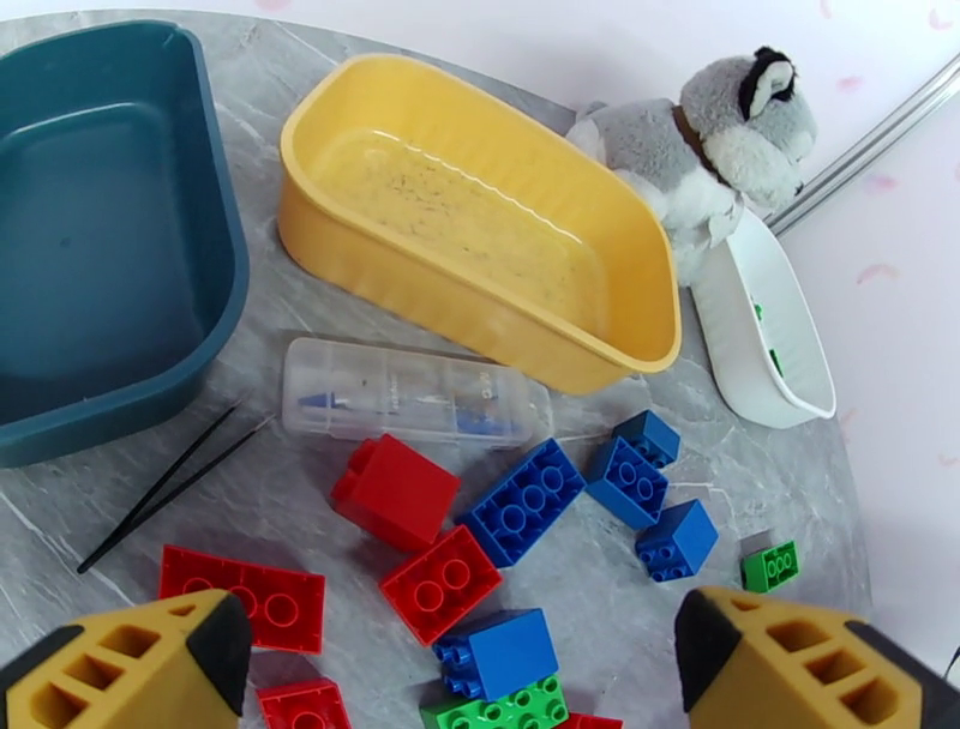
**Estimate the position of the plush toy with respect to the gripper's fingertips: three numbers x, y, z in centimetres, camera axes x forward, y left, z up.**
[18.0, -18.0, 21.0]

